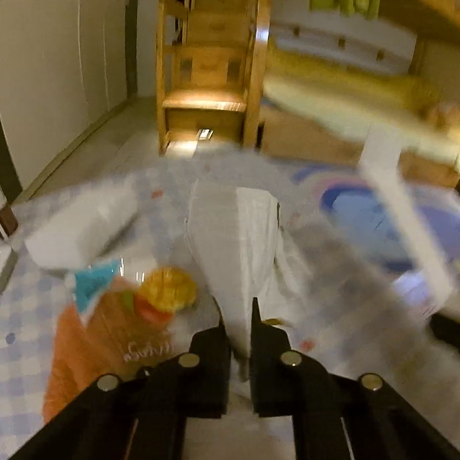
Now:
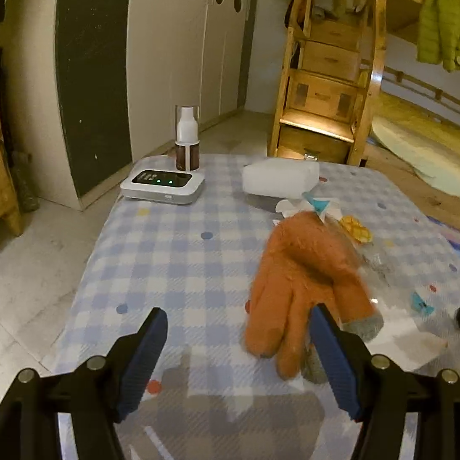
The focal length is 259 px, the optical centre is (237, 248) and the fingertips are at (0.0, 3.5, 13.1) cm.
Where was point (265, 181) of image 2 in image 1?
[49, 251]
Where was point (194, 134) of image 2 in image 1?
out of view
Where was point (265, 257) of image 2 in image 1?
[53, 365]
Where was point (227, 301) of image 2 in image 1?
[29, 427]
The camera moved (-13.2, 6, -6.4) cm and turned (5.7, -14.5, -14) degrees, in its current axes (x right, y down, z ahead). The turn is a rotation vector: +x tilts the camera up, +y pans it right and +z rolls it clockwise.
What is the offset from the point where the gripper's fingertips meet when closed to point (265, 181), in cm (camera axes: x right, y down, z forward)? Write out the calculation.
Same point in image 1: (49, 251)
Lens distortion: too large to triangulate
Depth by eye ≈ 26.3 cm
Right of the camera = (x − centre x) × depth ÷ focal length = (265 − 237) × 26.3 ÷ 259 = 2.8 cm
Down from the camera = (y − centre y) × depth ÷ focal length = (181 − 248) × 26.3 ÷ 259 = -6.8 cm
From the fingertips = (right, down, depth) − fingertips = (2.8, -6.8, 26.3) − (0.0, 3.5, 13.1) = (2.8, -10.3, 13.2) cm
Between the fingers? no
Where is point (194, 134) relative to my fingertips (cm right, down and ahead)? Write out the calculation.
Same point in image 1: out of view, so can't triangulate
Depth by eye ≈ 31.3 cm
Right of the camera ≈ -5.7 cm
Down from the camera ≈ -14.9 cm
From the fingertips = (right, down, depth) − fingertips = (-5.7, -14.9, 31.3) − (0.0, 3.5, 13.1) = (-5.7, -18.4, 18.2) cm
Between the fingers? no
